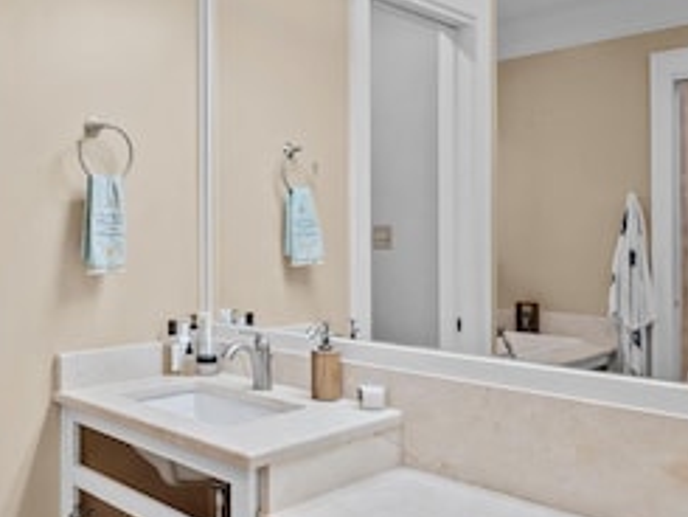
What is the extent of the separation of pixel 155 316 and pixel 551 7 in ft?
4.28

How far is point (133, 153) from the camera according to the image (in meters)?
2.08

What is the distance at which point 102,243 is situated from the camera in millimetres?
1935

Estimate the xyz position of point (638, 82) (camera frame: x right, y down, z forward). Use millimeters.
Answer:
(534, -338, 1559)

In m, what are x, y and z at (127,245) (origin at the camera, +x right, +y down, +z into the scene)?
(-0.63, -0.04, 2.08)

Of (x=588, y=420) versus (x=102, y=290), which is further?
(x=102, y=290)

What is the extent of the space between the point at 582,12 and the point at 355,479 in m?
1.08

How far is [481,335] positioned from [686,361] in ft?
1.33

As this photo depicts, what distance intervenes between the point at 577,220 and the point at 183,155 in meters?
1.13

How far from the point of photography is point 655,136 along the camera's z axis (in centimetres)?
154

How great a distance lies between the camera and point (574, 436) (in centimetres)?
160

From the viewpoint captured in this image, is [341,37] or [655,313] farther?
[341,37]

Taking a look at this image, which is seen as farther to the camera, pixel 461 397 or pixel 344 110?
pixel 344 110

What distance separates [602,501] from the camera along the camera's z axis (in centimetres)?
156

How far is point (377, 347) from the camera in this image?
1.95m

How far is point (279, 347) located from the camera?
2.14 m

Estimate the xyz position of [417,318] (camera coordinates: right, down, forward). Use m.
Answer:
(0.15, 0.14, 1.90)

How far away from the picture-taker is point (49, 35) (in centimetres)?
186

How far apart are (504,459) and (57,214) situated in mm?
1232

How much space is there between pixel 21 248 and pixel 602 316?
135 cm

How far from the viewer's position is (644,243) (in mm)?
1559
